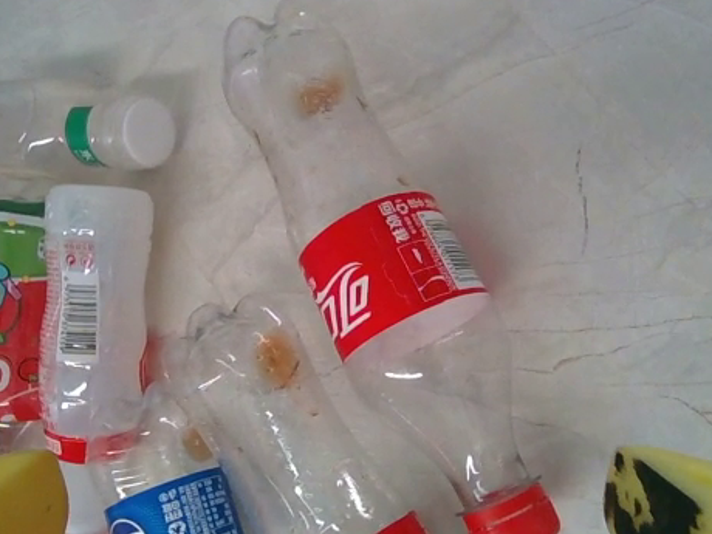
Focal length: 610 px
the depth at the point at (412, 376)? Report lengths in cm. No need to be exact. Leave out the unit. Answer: 21
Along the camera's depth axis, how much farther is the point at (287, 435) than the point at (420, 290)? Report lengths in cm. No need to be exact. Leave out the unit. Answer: 4
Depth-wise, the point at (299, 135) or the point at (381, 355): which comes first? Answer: point at (381, 355)
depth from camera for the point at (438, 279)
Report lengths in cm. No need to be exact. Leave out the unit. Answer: 21
